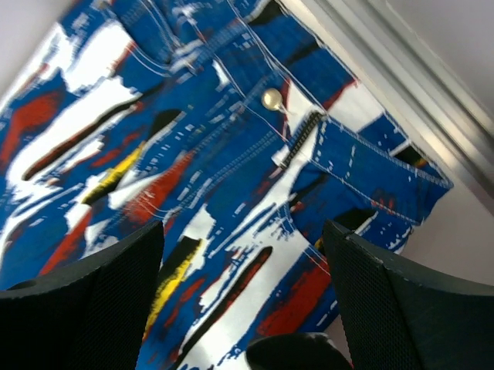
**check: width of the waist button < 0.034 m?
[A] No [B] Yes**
B

